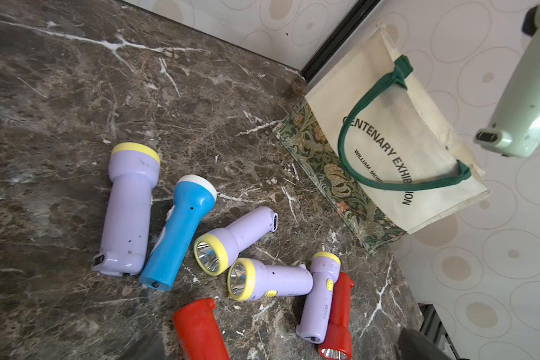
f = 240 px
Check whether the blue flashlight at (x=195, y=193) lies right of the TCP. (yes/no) No
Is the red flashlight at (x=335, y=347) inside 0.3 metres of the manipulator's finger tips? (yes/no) Yes
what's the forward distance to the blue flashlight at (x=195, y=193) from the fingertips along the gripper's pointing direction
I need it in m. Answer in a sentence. For the fingertips to be even with the blue flashlight at (x=195, y=193), the arm must advance 0.178 metres.
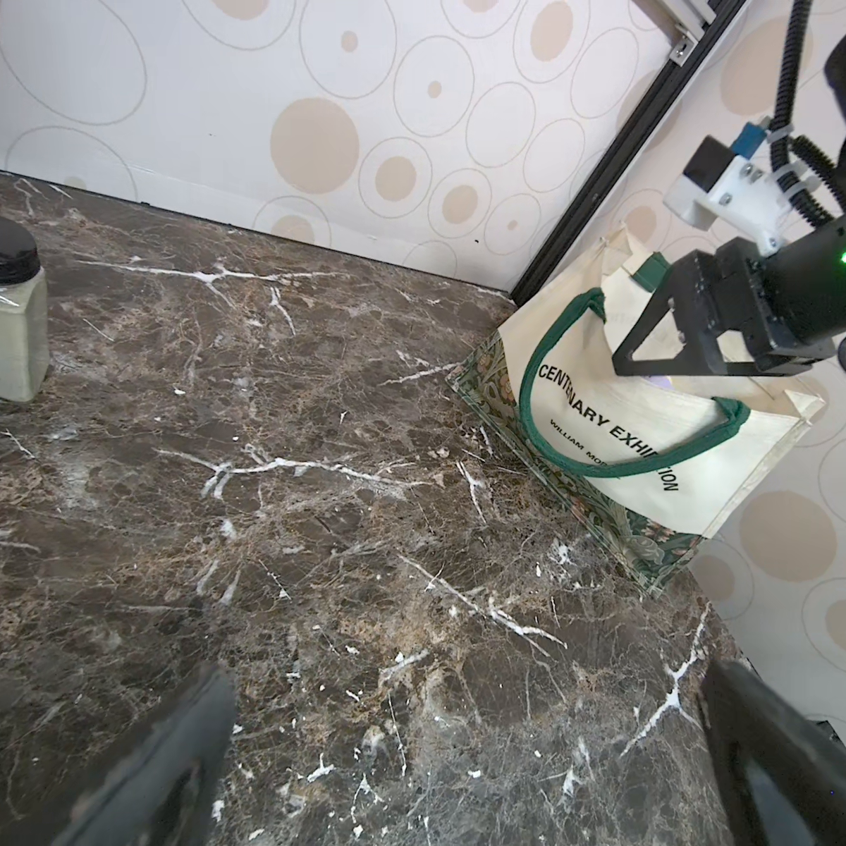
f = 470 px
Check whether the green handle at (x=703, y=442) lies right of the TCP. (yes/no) Yes
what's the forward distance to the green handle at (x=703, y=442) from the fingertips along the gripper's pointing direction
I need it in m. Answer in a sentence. For the fingertips to be even with the green handle at (x=703, y=442), the arm must advance 0.284 metres.
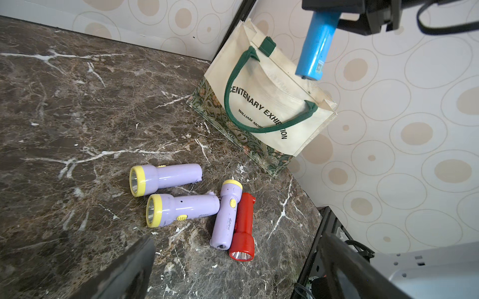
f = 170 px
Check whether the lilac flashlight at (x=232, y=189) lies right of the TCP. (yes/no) No
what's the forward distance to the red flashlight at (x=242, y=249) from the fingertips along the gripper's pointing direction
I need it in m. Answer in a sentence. For the fingertips to be even with the red flashlight at (x=242, y=249), the arm must advance 0.120 metres.
